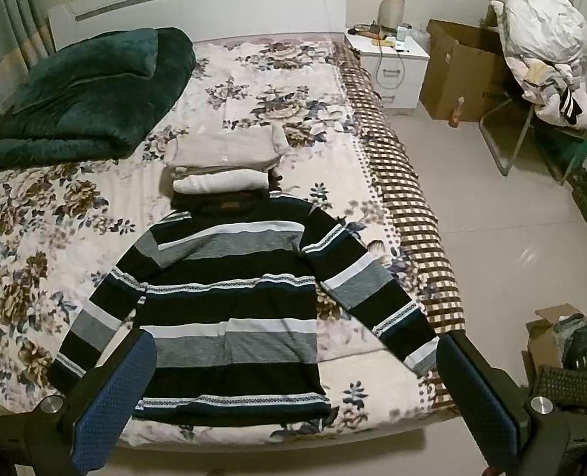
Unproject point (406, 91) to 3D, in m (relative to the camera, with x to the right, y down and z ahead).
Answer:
(0.672, -0.869, 1.753)

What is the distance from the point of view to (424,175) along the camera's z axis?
1.635 meters

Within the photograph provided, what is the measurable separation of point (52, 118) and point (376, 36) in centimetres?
170.0

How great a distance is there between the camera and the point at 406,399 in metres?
0.637

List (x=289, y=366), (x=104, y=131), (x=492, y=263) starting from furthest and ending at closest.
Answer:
(x=492, y=263) > (x=104, y=131) > (x=289, y=366)

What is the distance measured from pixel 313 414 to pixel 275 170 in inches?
26.59

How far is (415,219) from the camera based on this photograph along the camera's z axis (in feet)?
2.883

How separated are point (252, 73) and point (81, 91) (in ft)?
2.399

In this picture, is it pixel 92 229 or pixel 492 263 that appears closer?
pixel 92 229

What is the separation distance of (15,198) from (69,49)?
708 millimetres

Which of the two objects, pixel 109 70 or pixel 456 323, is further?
pixel 109 70

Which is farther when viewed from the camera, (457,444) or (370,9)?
(370,9)

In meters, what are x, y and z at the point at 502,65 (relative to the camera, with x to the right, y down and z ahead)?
(1.232, -1.021, 1.483)

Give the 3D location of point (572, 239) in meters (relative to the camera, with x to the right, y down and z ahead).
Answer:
(1.596, 0.009, 1.406)

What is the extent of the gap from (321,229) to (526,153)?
1.863 metres

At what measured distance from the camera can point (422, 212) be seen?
35.45 inches

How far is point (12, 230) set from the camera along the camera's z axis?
2.784 ft

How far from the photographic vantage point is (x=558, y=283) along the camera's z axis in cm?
125.9

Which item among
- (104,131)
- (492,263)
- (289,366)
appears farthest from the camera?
(492,263)

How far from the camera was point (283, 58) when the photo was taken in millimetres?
1408

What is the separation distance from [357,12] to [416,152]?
0.914 meters

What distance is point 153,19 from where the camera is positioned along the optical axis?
1.427 meters

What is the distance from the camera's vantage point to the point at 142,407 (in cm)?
60.7
